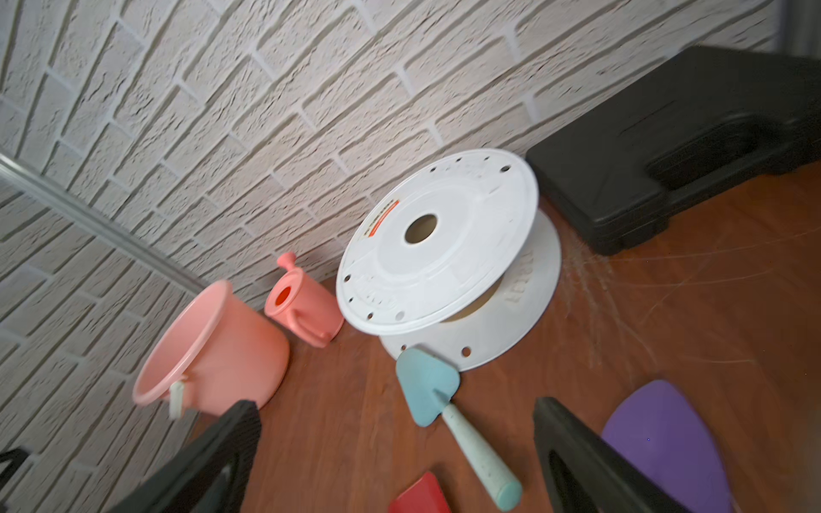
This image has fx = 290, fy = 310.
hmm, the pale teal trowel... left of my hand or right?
right
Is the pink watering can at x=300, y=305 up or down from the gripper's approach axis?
down
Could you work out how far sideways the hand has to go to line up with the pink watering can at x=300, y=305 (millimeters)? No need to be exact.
171 millimetres to the left
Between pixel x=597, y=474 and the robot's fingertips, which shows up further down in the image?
pixel x=597, y=474
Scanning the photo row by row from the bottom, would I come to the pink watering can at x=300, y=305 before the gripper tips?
no
